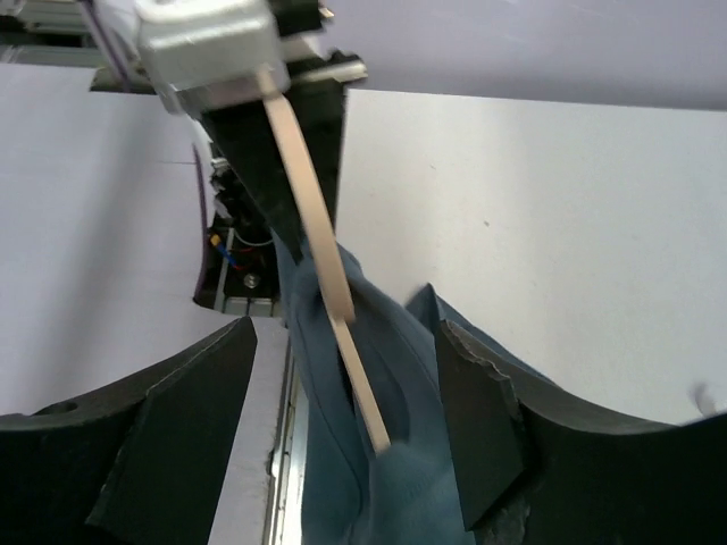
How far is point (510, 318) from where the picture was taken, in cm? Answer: Around 55.5 centimeters.
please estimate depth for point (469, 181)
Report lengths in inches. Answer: It's 25.6 inches away.
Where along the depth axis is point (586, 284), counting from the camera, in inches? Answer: I'd say 22.8 inches.
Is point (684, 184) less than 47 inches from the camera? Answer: yes
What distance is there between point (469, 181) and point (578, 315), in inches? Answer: Roughly 9.5 inches.
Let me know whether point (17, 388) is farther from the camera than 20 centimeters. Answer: yes
